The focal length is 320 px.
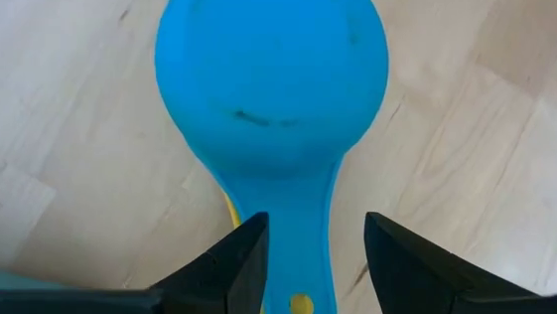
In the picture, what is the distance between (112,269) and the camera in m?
0.145

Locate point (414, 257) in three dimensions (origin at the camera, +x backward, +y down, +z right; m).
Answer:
(-0.070, 0.023, 0.031)

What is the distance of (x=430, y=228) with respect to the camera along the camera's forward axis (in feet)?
0.528

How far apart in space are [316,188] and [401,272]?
52mm

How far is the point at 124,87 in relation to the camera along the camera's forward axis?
6.06 inches

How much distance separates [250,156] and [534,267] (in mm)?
168

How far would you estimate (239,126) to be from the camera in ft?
0.319

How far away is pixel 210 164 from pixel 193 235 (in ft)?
0.187

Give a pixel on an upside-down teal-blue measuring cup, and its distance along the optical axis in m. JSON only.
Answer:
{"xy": [270, 80], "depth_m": 0.097}

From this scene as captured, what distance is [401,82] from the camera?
16.8 cm

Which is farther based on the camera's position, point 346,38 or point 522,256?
point 522,256

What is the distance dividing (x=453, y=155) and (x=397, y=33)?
71mm

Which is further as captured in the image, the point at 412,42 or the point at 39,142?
the point at 412,42

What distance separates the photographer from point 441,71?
0.559 feet

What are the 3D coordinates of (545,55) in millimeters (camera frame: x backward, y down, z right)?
(-178, -57, 151)

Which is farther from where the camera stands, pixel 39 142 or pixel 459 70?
pixel 459 70

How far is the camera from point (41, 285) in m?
0.133

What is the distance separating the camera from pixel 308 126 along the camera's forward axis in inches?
3.89
